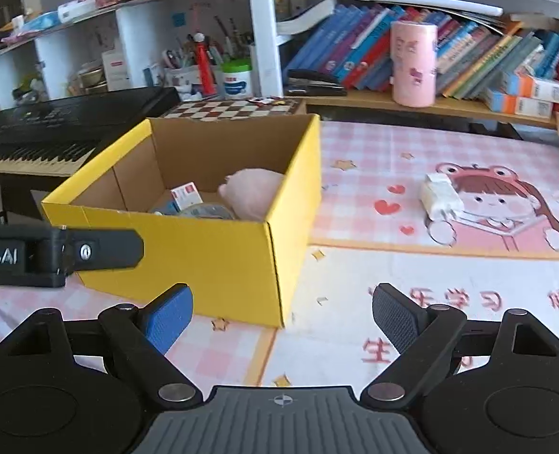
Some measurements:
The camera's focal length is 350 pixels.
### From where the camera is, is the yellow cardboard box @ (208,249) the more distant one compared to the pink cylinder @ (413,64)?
No.

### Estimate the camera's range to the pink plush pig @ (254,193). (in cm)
36.3 cm.

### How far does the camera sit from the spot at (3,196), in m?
1.094 m.

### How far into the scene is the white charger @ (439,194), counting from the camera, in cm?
40.6 cm.

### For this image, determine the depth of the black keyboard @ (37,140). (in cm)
74.5 cm.

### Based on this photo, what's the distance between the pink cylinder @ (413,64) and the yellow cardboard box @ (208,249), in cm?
53.7 cm.

